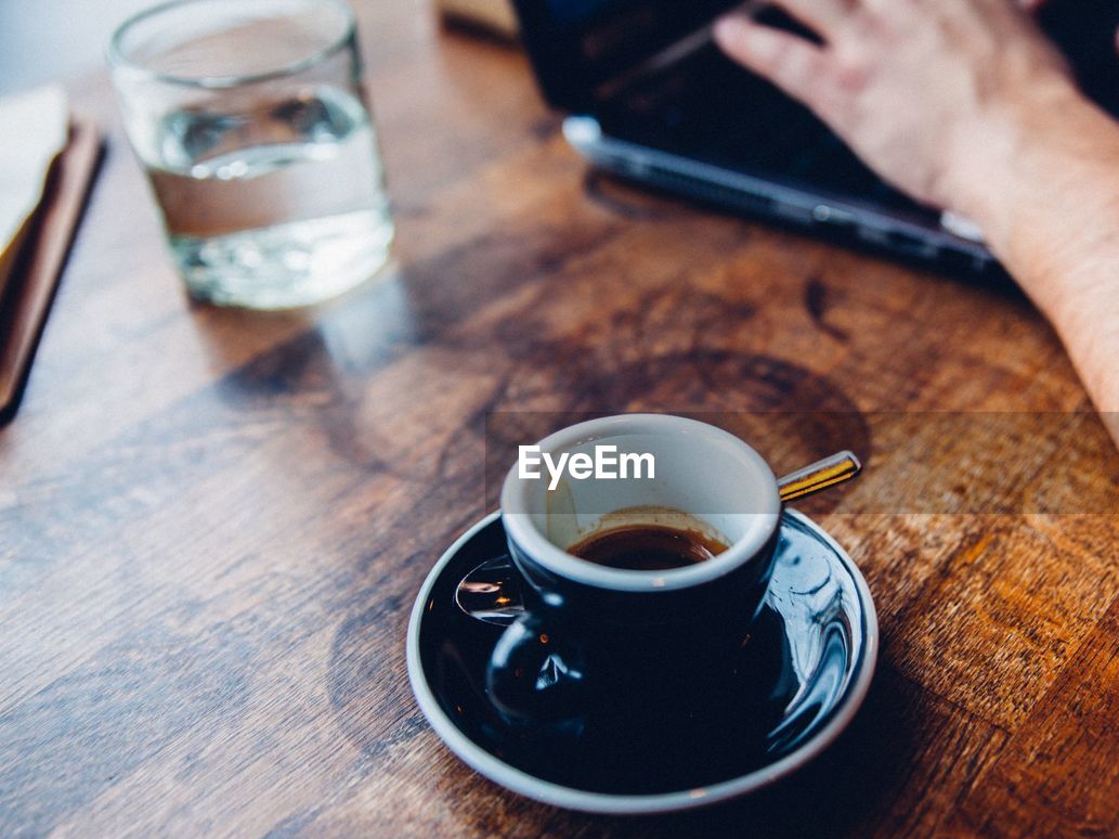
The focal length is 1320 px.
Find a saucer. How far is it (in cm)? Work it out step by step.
Location: (691, 745)
Edge pixels: (425, 711), (874, 666)
Size in pixels = √((874 - 425)² + (711 - 666)²) = 451 px
Real size ≈ 11.6 cm
Distance = focal length · real size / size in pixels = 1320 · 11.6 / 451 = 34.0 cm
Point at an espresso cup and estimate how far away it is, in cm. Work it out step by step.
Location: (623, 606)
Edge pixels: (537, 720), (717, 428)
Size in pixels = √((717 - 537)² + (720 - 428)²) = 343 px
Real size ≈ 8.8 cm
Distance = focal length · real size / size in pixels = 1320 · 8.8 / 343 = 33.9 cm
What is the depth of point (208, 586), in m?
0.408
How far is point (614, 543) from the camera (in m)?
0.368
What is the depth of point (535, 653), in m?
0.354
